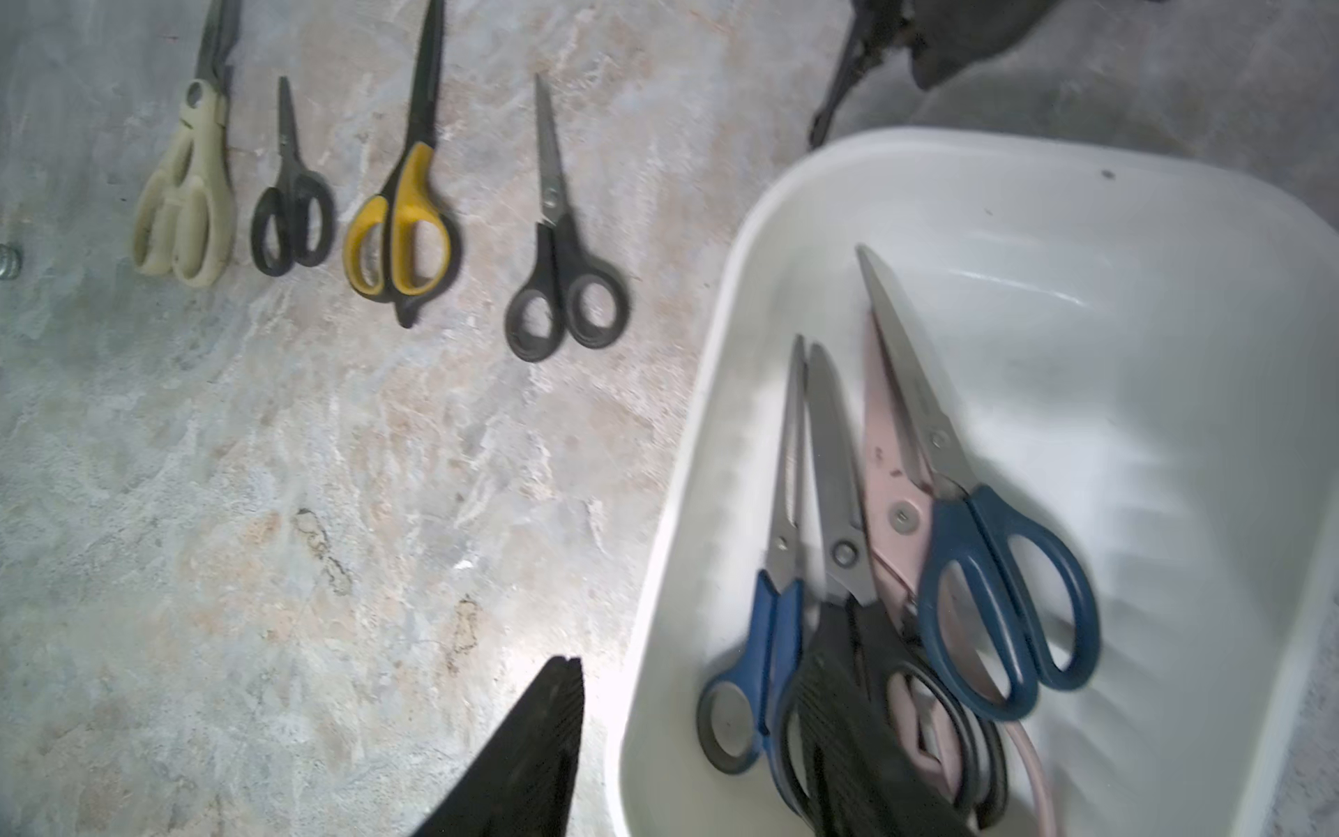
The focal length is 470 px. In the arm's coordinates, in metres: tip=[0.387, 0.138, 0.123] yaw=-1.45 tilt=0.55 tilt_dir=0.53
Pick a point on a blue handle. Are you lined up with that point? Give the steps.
Blue handle: at (1001, 521)
Going straight down, the gripper lands at: (743, 547)
Offset right in the image ≈ 0.095 m
Offset up in the image ≈ 0.018 m
Image right, in the arm's axes = (cos(yaw), sin(yaw)) = (cos(-1.45), sin(-1.45)) = (0.121, -0.993)
Image up, in the arm's axes = (-sin(yaw), cos(yaw)) = (0.993, 0.121)
Move = offset right × image right + offset up × image up = 0.095 × (0.121, -0.993) + 0.018 × (0.993, 0.121) = (0.029, -0.092) m
New position = tip + move = (0.387, 0.138) + (0.029, -0.092) = (0.416, 0.046) m
Length of the move = √(0.029² + (-0.092)²) = 0.096 m
Lined up (within 0.02 m)? 0.096 ≥ 0.02, so no
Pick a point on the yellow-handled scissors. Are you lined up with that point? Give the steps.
Yellow-handled scissors: at (402, 204)
Going straight down, the gripper lands at: (743, 547)
Offset right in the image ≈ -0.184 m
Offset up in the image ≈ 0.159 m
Image right, in the arm's axes = (cos(yaw), sin(yaw)) = (cos(-1.45), sin(-1.45)) = (0.121, -0.993)
Image up, in the arm's axes = (-sin(yaw), cos(yaw)) = (0.993, 0.121)
Move = offset right × image right + offset up × image up = -0.184 × (0.121, -0.993) + 0.159 × (0.993, 0.121) = (0.136, 0.202) m
New position = tip + move = (0.387, 0.138) + (0.136, 0.202) = (0.523, 0.340) m
Length of the move = √(0.136² + 0.202²) = 0.244 m
Lined up (within 0.02 m)? 0.244 ≥ 0.02, so no
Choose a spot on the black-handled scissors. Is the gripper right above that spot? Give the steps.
Black-handled scissors: at (565, 274)
Going straight down, the gripper lands at: (743, 547)
Offset right in the image ≈ -0.089 m
Offset up in the image ≈ 0.120 m
Image right, in the arm's axes = (cos(yaw), sin(yaw)) = (cos(-1.45), sin(-1.45)) = (0.121, -0.993)
Image up, in the arm's axes = (-sin(yaw), cos(yaw)) = (0.993, 0.121)
Move = offset right × image right + offset up × image up = -0.089 × (0.121, -0.993) + 0.120 × (0.993, 0.121) = (0.108, 0.103) m
New position = tip + move = (0.387, 0.138) + (0.108, 0.103) = (0.495, 0.241) m
Length of the move = √(0.108² + 0.103²) = 0.149 m
Lined up (within 0.02 m)? 0.149 ≥ 0.02, so no
